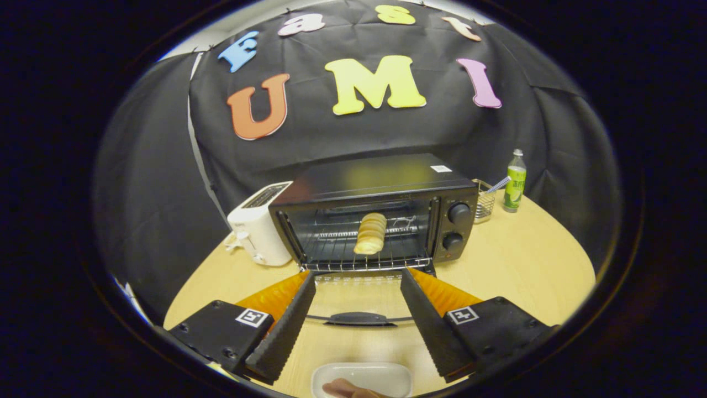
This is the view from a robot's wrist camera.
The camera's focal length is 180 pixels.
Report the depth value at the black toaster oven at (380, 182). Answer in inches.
It's 10.7 in away.
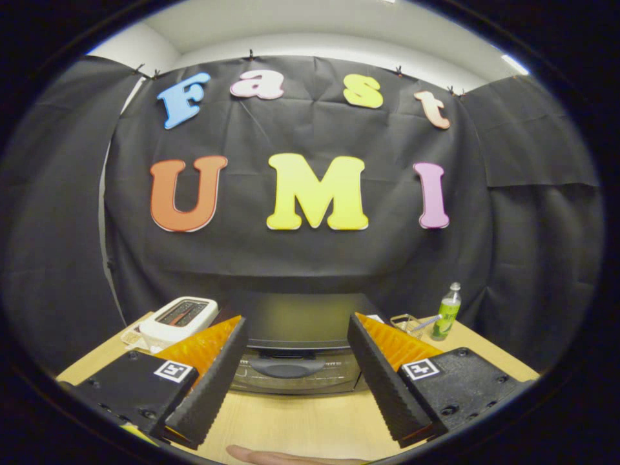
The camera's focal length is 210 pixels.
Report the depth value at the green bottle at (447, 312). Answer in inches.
It's 17.4 in away.
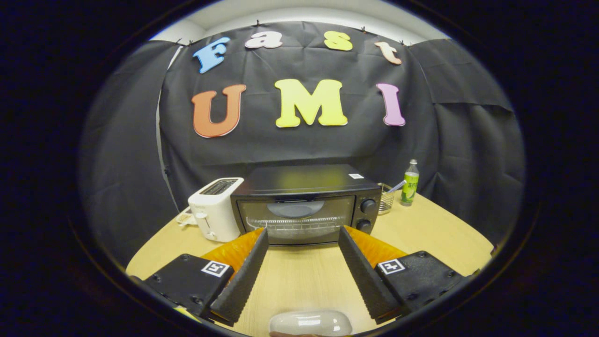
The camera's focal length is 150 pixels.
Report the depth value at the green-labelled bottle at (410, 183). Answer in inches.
It's 18.7 in away.
